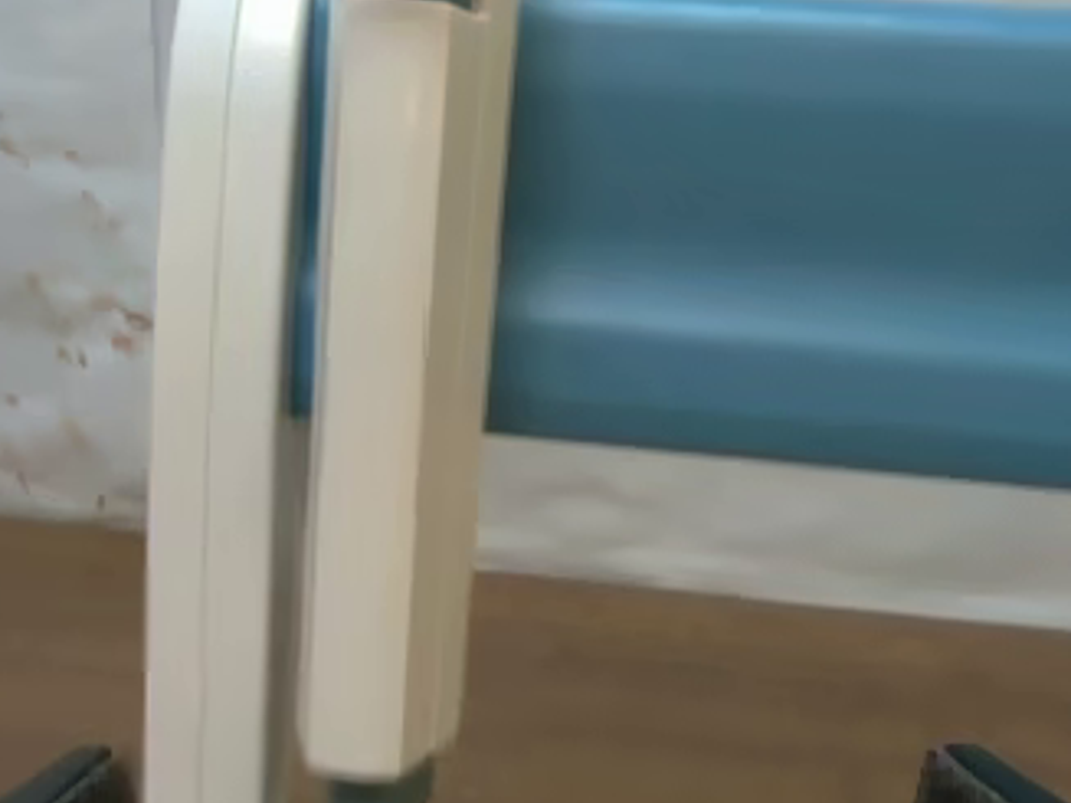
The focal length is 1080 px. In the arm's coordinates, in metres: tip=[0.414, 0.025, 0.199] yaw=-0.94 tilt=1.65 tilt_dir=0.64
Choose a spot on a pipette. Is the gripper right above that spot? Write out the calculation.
Pipette: pixel (411, 326)
Going straight down, the gripper lands: below the image
Gap right in the image ≈ -0.018 m
Gap up in the image ≈ 0.060 m
Image right, in the arm's axes = (cos(yaw), sin(yaw)) = (cos(-0.94), sin(-0.94)) = (0.590, -0.808)
Image up, in the arm's axes = (-sin(yaw), cos(yaw)) = (0.808, 0.590)
Move = gap right × image right + gap up × image up = -0.018 × (0.590, -0.808) + 0.060 × (0.808, 0.590) = (0.038, 0.050) m
Target = tip + move = (0.414, 0.025) + (0.038, 0.050) = (0.452, 0.075) m
Distance to move = √(0.038² + 0.050²) = 0.063 m
Lined up (within 0.02 m)? 0.063 ≥ 0.02, so no
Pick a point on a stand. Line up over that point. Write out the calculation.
Stand: pixel (961, 260)
Going straight down, the gripper lands: below the image
Gap right in the image ≈ 0.061 m
Gap up in the image ≈ 0.079 m
Image right, in the arm's axes = (cos(yaw), sin(yaw)) = (cos(-0.94), sin(-0.94)) = (0.590, -0.808)
Image up, in the arm's axes = (-sin(yaw), cos(yaw)) = (0.808, 0.590)
Move = gap right × image right + gap up × image up = 0.061 × (0.590, -0.808) + 0.079 × (0.808, 0.590) = (0.100, -0.003) m
Target = tip + move = (0.414, 0.025) + (0.100, -0.003) = (0.514, 0.022) m
Distance to move = √(0.100² + (-0.003)²) = 0.100 m
Lined up before moving (within 0.02 m)? 0.100 ≥ 0.02, so no
